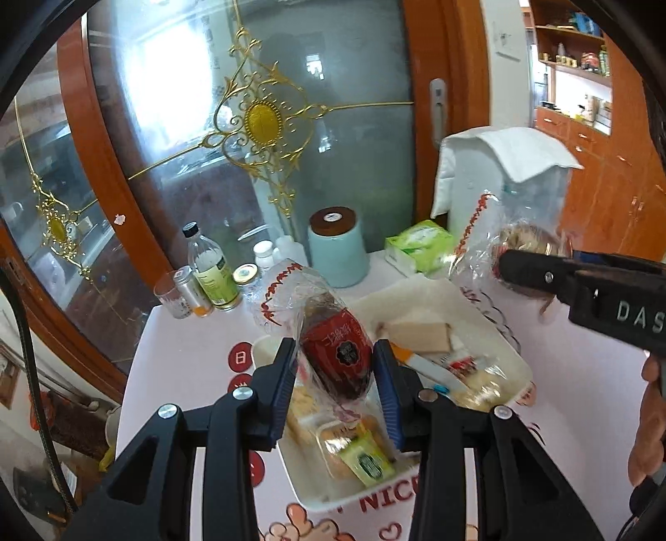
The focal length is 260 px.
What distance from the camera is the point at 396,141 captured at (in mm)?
455

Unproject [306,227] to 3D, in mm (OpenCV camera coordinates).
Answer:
(-54, -118, 548)

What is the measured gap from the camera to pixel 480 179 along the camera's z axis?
35.9 cm

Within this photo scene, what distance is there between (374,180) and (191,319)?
0.503m

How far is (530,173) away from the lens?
0.288 metres

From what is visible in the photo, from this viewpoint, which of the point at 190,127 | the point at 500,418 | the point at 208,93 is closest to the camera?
the point at 500,418

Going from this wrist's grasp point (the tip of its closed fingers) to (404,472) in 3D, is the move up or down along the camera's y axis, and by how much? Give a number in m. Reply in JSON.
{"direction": "down", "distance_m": 0.158}

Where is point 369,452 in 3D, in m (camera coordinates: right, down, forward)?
(0.041, 0.183, 0.230)

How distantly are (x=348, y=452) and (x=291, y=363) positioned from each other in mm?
200

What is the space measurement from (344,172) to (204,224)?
309 millimetres

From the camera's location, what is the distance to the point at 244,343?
448 millimetres

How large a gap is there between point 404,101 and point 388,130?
73mm

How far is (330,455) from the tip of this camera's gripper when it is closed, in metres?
0.202

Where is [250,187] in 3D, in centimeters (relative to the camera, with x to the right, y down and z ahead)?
(-15.6, -18.5, 45.8)

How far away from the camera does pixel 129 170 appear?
1.171ft

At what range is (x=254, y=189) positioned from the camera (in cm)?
46.4

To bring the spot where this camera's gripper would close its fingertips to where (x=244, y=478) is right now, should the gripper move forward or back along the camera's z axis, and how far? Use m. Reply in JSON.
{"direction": "back", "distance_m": 0.083}

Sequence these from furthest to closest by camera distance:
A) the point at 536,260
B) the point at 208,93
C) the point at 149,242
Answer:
the point at 149,242, the point at 208,93, the point at 536,260

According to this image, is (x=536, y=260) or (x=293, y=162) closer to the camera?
(x=536, y=260)

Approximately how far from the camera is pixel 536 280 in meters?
0.095

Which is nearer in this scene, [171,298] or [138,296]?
[171,298]

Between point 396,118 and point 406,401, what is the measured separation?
1.673 feet

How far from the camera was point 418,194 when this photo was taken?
1.749 feet

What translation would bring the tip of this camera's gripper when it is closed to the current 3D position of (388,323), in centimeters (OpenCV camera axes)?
(9.7, 3.5, 28.6)

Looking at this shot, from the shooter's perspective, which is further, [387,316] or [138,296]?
[138,296]

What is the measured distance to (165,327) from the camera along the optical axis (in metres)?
0.503

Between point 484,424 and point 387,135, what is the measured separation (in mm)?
513
